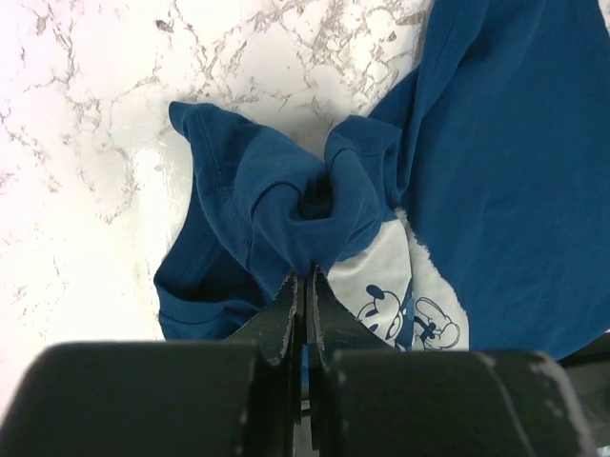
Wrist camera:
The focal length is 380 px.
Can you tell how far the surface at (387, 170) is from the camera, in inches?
11.1 inches
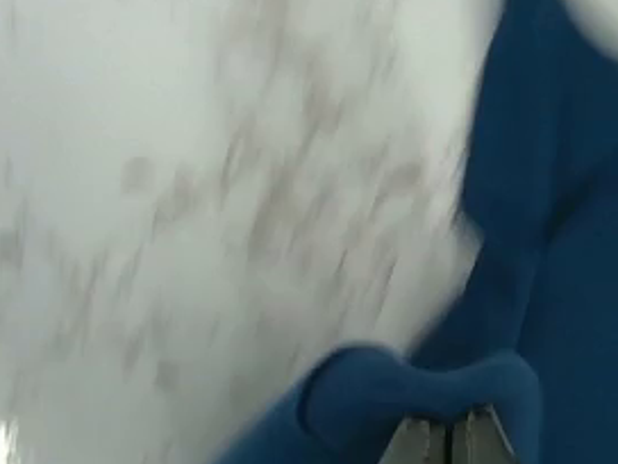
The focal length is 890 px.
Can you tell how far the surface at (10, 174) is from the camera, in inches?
16.7 inches
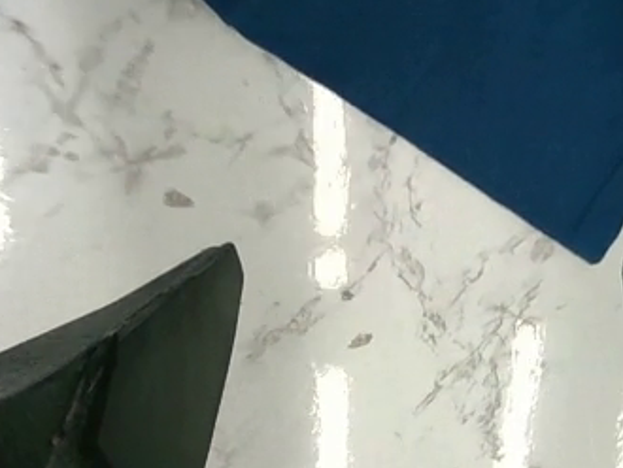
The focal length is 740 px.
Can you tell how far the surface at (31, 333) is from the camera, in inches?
11.1 inches
